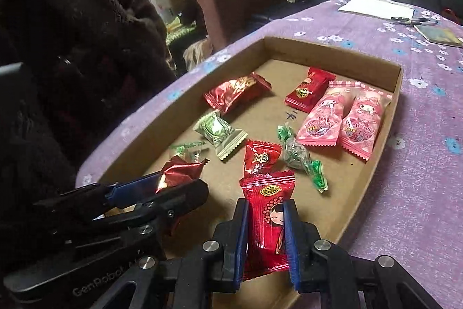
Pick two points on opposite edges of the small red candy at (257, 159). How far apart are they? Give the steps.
Physical span ≈ 2.7 cm
Edges: (244, 158), (276, 161)
Span in pixels = √((276 - 244)² + (161 - 158)²) = 32 px
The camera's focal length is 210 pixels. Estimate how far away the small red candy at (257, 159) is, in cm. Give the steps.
Distance from the camera = focal length · physical span / span in pixels = 210 · 2.7 / 32 = 17.7 cm
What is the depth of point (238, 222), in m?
0.09
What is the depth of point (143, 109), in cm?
28.8
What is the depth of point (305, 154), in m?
0.16
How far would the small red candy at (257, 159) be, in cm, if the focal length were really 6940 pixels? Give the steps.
Distance from the camera = focal length · physical span / span in pixels = 6940 · 2.7 / 32 = 585.6 cm
